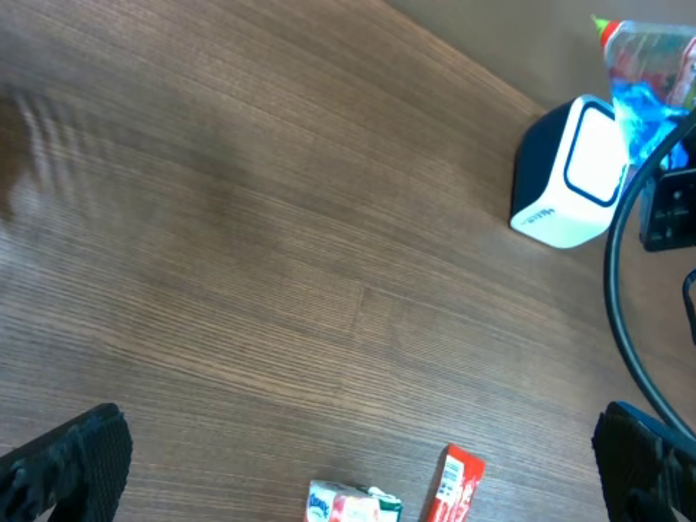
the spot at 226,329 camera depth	32.0 cm
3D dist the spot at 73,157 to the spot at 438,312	29.0 cm
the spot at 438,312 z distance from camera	39.8 cm
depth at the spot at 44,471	7.2 cm
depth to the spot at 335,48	41.5 cm
